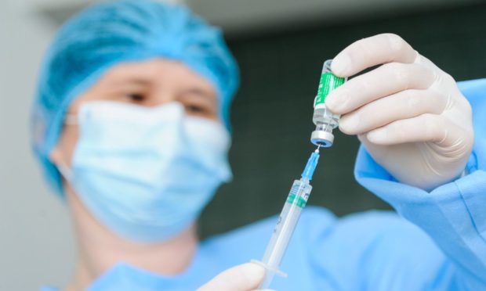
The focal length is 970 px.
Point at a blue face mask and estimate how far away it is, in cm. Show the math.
Location: (146, 167)
Opposite edges: (59, 166), (230, 174)
Size in the image = sqrt((230 - 59)^2 + (174 - 166)^2) = 171 px
Real size: about 14.1 cm
Distance = focal length * real size / size in the image = 970 * 14.1 / 171 = 80.0 cm
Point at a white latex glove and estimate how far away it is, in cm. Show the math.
Location: (403, 110)
Opposite edges: (348, 46), (458, 176)
Size in the image = sqrt((458 - 348)^2 + (176 - 46)^2) = 170 px
Real size: about 9.7 cm
Distance = focal length * real size / size in the image = 970 * 9.7 / 170 = 55.3 cm
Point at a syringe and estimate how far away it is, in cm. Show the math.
Location: (288, 222)
Opposite edges: (261, 288), (319, 145)
Size in the image = sqrt((319 - 261)^2 + (288 - 145)^2) = 154 px
Real size: about 9.1 cm
Distance = focal length * real size / size in the image = 970 * 9.1 / 154 = 57.3 cm
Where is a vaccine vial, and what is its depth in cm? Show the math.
Location: (321, 109)
Opposite edges: (321, 145), (330, 59)
Size in the image = sqrt((330 - 321)^2 + (145 - 59)^2) = 86 px
Real size: about 4.9 cm
Distance = focal length * real size / size in the image = 970 * 4.9 / 86 = 55.3 cm
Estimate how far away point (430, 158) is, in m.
0.573
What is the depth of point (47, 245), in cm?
102.5
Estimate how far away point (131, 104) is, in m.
0.817
